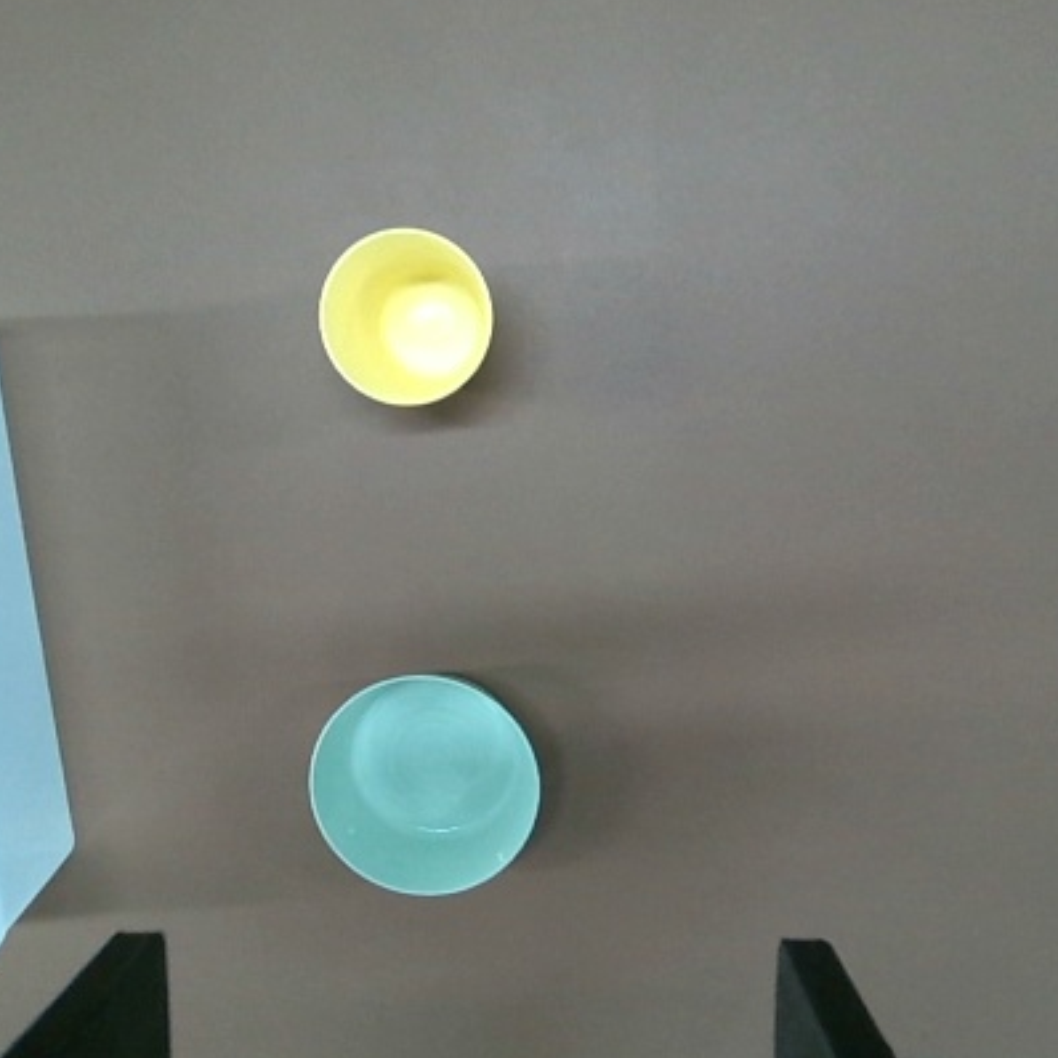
How much jaw opening does the yellow cup require (millimetres)? Number only. 87
I need the actual distance from the yellow cup seen at (408, 307) to the bowl seen at (423, 772), not the on-screen one. Report lengths in millimetres. Number only. 257
Ignore everything else; how wide is the bowl seen at (423, 772) (millimetres)? Number only. 123
What is the distance between the camera and the bowl seen at (423, 772) (millimetres)? Number only. 586
What's the depth of the yellow cup in this frame (millimetres)? Number only. 534
